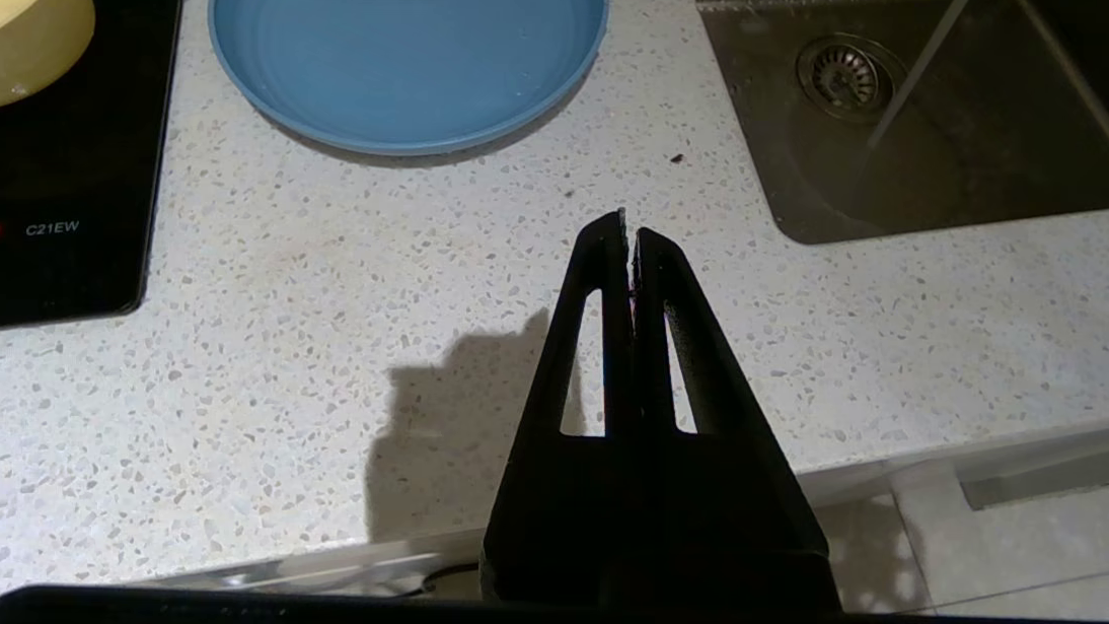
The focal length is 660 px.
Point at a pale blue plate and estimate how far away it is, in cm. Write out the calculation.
Pixel: (407, 16)
Opposite edges: (209, 24), (605, 24)
Size in pixels = 605 - 209 = 396 px
Actual size ≈ 19.8 cm
Distance from the camera = focal length * actual size / size in pixels = 660 * 19.8 / 396 = 33.0 cm
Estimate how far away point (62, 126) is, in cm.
31.8
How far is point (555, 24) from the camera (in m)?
0.37
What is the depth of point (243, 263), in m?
0.30
